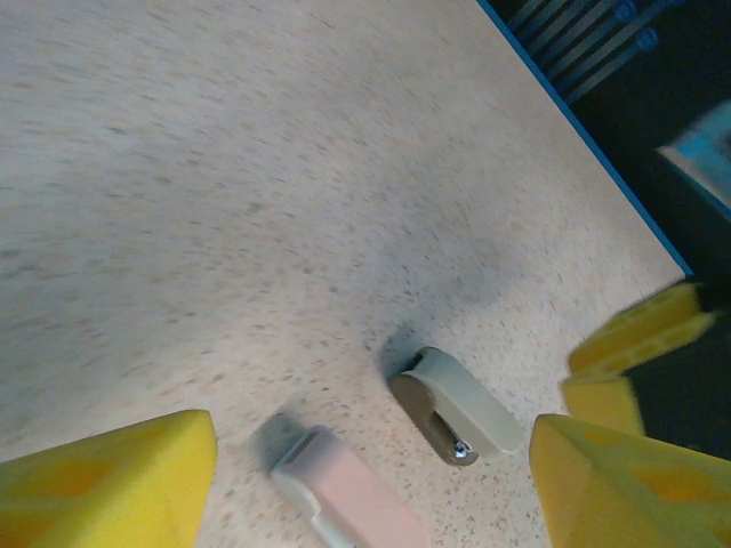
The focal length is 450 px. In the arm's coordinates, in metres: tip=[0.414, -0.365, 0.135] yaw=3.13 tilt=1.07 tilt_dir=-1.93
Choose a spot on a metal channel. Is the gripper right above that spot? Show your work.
Metal channel: pixel (459, 405)
Spot straight below the gripper: (221, 472)
Error right in the image ≈ 0.101 m
Error up in the image ≈ 0.033 m
Image right, in the arm's axes = (cos(yaw), sin(yaw)) = (cos(3.13), sin(3.13)) = (-1.000, 0.012)
Image up, in the arm's axes = (-sin(yaw), cos(yaw)) = (-0.012, -1.000)
Move = error right × image right + error up × image up = 0.101 × (-1.000, 0.012) + 0.033 × (-0.012, -1.000) = (-0.101, -0.032) m
Goal = tip + move = (0.414, -0.365) + (-0.101, -0.032) = (0.313, -0.397) m
Distance to move = √((-0.101)² + (-0.032)²) = 0.106 m
Lined up (within 0.02 m)? 0.106 ≥ 0.02, so no
